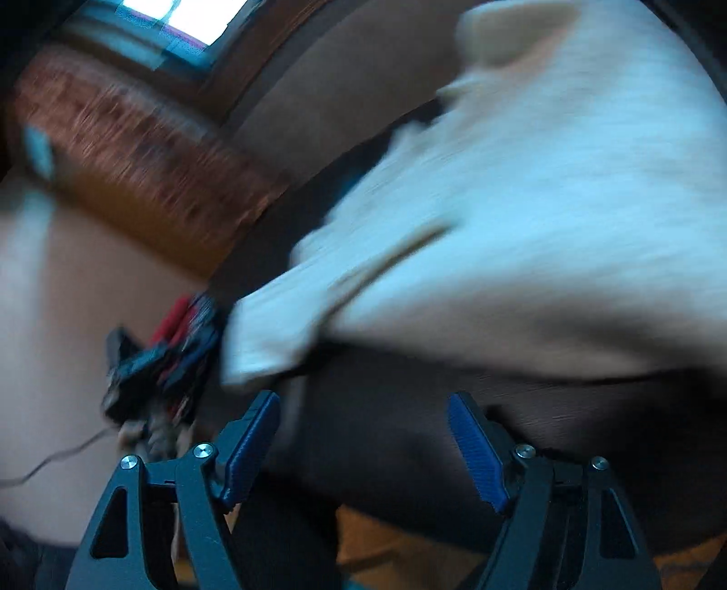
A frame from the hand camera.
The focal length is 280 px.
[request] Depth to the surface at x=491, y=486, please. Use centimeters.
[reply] roughly 6.9 centimeters
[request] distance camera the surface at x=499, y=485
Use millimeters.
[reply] roughly 63 millimeters
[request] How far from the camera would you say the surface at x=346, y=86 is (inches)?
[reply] roughly 20.1 inches
